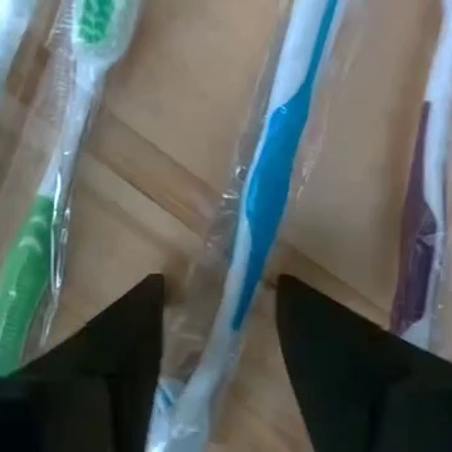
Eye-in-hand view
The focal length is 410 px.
Input: Which border of the image, left or right, is nearer to the green-bristled toothbrush seen at (104,23)?
Output: Left
Input: To turn away from the blue-handled toothbrush seen at (296,68), should the wrist camera pan left or right?
Output: Left
Input: Suppose the green-bristled toothbrush seen at (104,23) got nudged directly away from the blue-handled toothbrush seen at (296,68). Would it move to the right or left in the image?
Output: Left
